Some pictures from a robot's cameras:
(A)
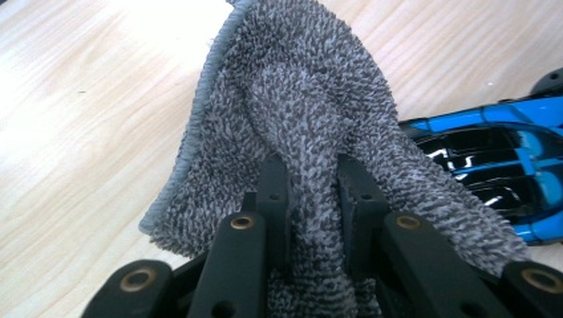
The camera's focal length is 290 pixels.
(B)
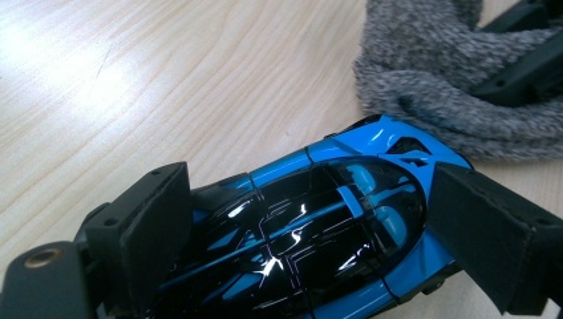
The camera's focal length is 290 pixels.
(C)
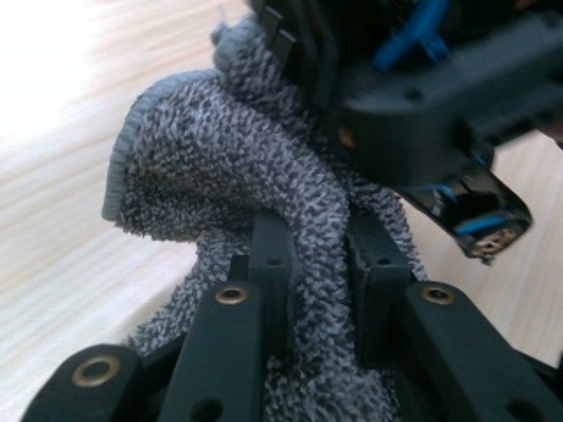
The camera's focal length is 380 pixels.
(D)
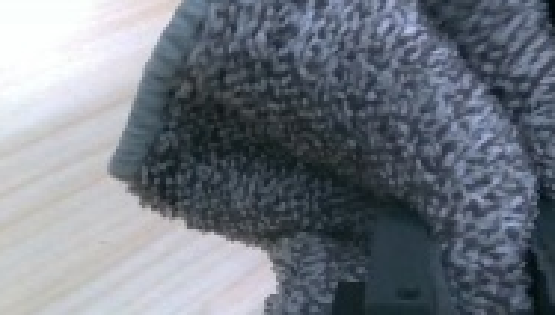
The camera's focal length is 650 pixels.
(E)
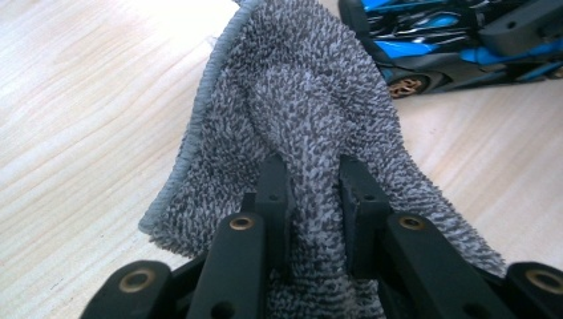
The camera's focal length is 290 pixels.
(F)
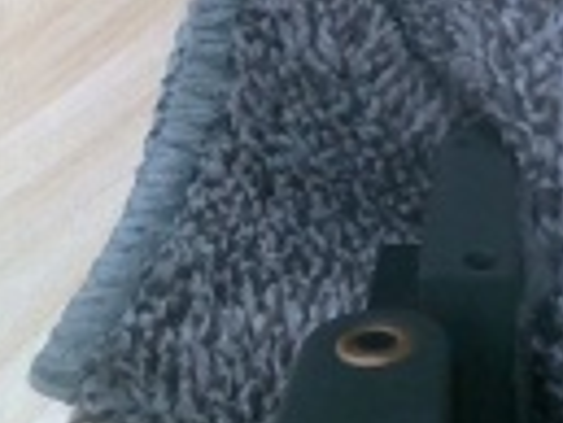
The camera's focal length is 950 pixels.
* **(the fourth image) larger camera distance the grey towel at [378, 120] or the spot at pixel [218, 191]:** The spot at pixel [218, 191]
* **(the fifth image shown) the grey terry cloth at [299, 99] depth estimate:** 9.6 centimeters
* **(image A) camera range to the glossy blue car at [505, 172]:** 12.2 centimeters
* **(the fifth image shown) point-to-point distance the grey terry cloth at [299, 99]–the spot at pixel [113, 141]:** 12.3 centimeters
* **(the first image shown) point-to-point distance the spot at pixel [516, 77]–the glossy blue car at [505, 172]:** 7.7 centimeters
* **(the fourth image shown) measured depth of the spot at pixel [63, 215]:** 21.9 centimeters
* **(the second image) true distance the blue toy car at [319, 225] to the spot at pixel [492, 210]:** 4.5 centimeters
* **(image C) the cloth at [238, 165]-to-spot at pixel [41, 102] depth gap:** 13.9 centimeters
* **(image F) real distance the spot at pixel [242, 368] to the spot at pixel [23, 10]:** 10.5 centimeters
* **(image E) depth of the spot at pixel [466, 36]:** 14.1 centimeters
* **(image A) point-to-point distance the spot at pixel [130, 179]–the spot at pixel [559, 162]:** 21.5 centimeters
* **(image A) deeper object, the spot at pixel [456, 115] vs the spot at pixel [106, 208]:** The spot at pixel [106, 208]
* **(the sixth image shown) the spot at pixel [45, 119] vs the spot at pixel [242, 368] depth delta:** 7.3 centimeters
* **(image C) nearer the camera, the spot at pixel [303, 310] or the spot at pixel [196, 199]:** The spot at pixel [303, 310]
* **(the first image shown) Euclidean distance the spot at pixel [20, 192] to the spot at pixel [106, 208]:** 6.1 centimeters
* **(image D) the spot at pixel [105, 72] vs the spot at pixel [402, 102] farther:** The spot at pixel [105, 72]
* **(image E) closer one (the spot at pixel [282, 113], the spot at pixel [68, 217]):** The spot at pixel [282, 113]
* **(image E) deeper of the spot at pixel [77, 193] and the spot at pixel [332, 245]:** The spot at pixel [77, 193]
